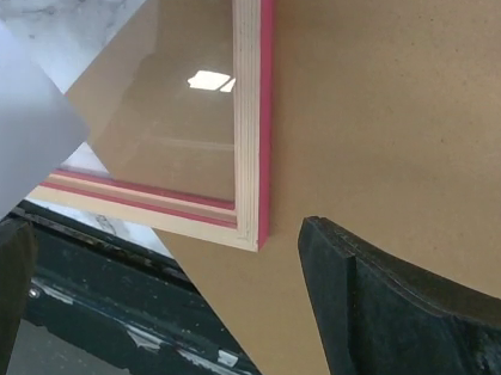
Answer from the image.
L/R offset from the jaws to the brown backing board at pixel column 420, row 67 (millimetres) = right by 123
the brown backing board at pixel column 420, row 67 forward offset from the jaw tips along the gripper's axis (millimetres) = 105
